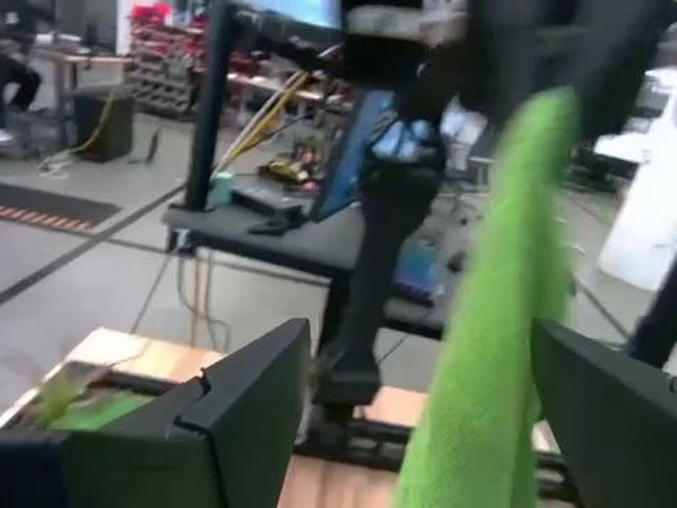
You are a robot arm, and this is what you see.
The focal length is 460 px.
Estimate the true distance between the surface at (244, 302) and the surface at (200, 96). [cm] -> 169.0 cm.
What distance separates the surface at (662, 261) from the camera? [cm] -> 350.4 cm.
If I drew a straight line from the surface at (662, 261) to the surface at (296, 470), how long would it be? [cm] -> 398.7 cm.
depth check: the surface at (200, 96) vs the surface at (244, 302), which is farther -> The surface at (244, 302).
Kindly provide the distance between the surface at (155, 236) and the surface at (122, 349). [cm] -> 238.4 cm.
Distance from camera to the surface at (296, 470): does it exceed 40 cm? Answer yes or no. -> Yes.
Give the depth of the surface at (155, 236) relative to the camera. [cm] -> 296.8 cm.
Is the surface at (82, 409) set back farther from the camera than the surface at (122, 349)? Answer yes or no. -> No.
